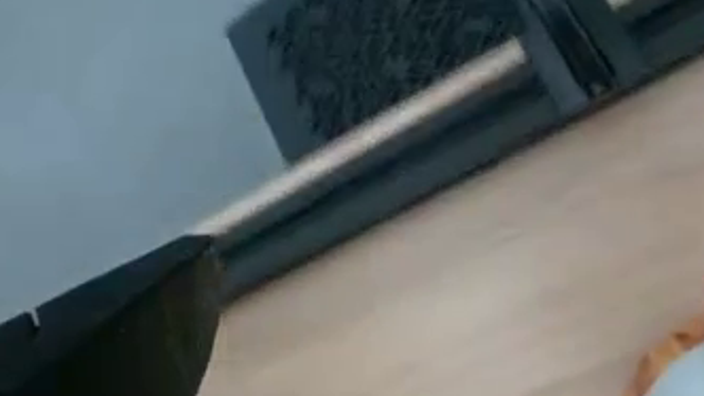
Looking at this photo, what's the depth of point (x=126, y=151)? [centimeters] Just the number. 142.0
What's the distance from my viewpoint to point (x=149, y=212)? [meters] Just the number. 1.379
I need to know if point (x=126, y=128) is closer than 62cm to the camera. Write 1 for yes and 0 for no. 0
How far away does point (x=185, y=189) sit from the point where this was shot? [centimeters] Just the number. 134.0
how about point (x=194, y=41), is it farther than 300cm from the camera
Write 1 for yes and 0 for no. 0
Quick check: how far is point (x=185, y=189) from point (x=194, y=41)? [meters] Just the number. 0.292
